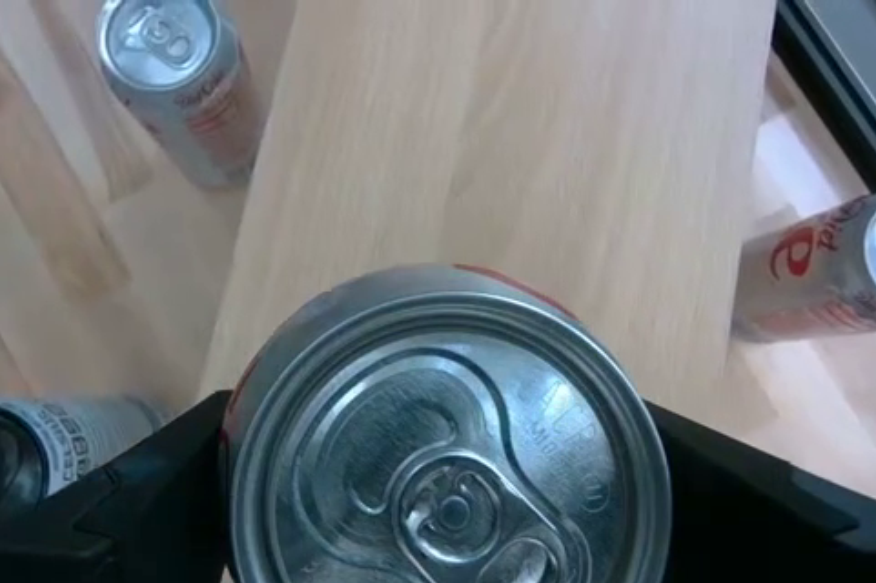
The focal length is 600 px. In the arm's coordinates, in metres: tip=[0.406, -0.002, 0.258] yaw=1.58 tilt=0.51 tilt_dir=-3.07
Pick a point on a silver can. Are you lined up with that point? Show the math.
Silver can: at (168, 39)
Spot straight below the gripper: (444, 423)
Gap right in the image: about -0.113 m
Gap up in the image: about 0.163 m
Image right, in the arm's axes = (cos(yaw), sin(yaw)) = (cos(1.58), sin(1.58)) = (-0.009, 1.000)
Image up, in the arm's axes = (-sin(yaw), cos(yaw)) = (-1.000, -0.009)
Move = gap right * image right + gap up * image up = -0.113 * (-0.009, 1.000) + 0.163 * (-1.000, -0.009) = (-0.162, -0.114) m
Goal = tip + move = (0.406, -0.002) + (-0.162, -0.114) = (0.244, -0.116) m
Distance to move = sqrt((-0.162)^2 + (-0.114)^2) = 0.198 m
Lined up (within 0.02 m)? 0.198 >= 0.02, so no
